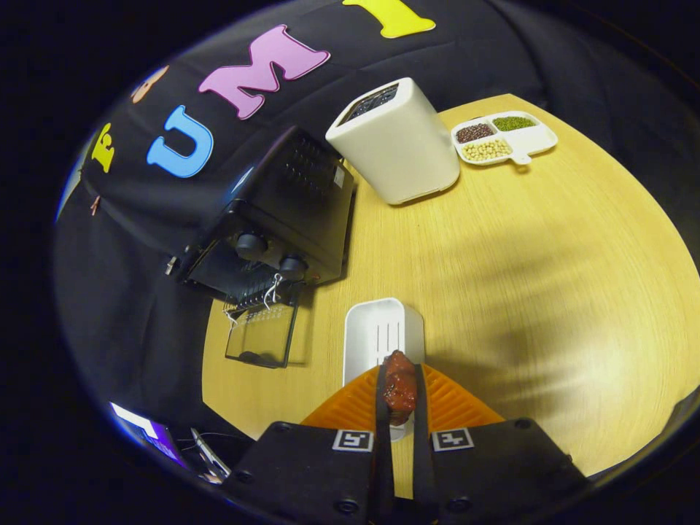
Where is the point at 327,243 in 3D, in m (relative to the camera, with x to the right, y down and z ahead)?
(-0.031, -0.028, 0.313)

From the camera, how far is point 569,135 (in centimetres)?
17.3

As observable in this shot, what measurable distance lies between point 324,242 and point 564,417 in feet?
1.120

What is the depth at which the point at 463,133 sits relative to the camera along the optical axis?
11.53 inches

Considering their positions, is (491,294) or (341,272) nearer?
(491,294)

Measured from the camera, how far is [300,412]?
28.9cm

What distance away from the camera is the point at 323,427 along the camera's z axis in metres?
0.069

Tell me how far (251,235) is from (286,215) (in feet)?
0.162

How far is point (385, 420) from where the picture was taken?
0.078 m

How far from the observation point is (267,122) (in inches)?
23.15

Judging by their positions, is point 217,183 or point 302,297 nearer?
point 302,297

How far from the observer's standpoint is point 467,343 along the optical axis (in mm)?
185

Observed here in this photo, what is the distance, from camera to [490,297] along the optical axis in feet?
0.617

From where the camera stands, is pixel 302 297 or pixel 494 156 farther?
pixel 302 297

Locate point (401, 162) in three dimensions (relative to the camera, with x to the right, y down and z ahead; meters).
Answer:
(0.055, -0.134, 0.253)

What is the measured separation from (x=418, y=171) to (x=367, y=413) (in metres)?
0.278

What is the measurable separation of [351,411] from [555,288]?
0.628 feet

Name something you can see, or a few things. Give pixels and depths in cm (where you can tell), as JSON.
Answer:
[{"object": "white string", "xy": [276, 283]}, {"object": "tall white container", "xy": [397, 142], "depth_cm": 22.9}, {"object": "white divided dish", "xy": [504, 137], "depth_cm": 23.9}, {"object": "wooden table", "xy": [545, 292], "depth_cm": 15.2}, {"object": "black toaster oven", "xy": [282, 219], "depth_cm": 26.6}, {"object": "white tray", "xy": [380, 332], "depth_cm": 23.7}]
